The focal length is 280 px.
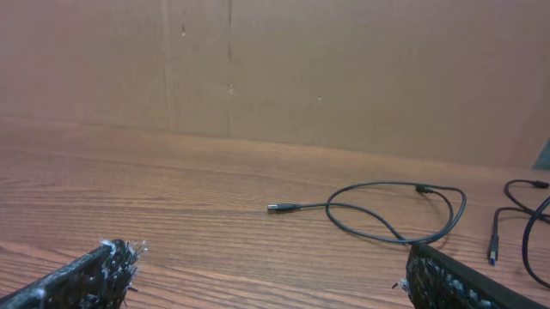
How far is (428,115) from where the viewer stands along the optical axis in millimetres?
573

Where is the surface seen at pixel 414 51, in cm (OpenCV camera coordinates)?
(27.1, -19.5, 52.9)

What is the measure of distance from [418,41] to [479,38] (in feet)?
0.346

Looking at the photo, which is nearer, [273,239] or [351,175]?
[273,239]

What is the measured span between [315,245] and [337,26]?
407mm

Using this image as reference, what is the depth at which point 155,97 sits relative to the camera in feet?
2.078

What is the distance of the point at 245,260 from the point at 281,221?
85 millimetres

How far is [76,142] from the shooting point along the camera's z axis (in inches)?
23.01

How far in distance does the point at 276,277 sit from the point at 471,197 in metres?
0.380

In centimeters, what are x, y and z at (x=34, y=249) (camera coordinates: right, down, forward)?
(-27.6, 11.2, 32.0)

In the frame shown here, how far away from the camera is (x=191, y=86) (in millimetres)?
613

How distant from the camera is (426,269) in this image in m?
0.084

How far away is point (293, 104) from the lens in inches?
23.64

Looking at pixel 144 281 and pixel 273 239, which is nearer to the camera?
pixel 144 281

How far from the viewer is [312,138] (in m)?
0.625

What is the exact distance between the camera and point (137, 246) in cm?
33.3

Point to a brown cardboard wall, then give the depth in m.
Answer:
(343, 69), 0.560 m

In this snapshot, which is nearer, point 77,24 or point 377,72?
point 377,72
